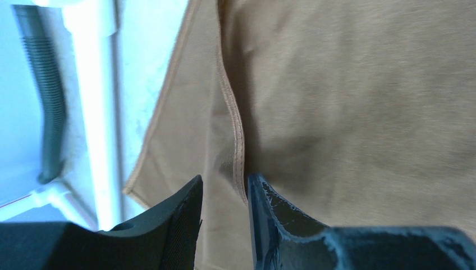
Fingertips to the white pipe located at x=88, y=14, what's the distance?
The fingertips are 15.8cm from the white pipe located at x=88, y=14.
fingers to the black hose how far
The black hose is 27.7cm away.
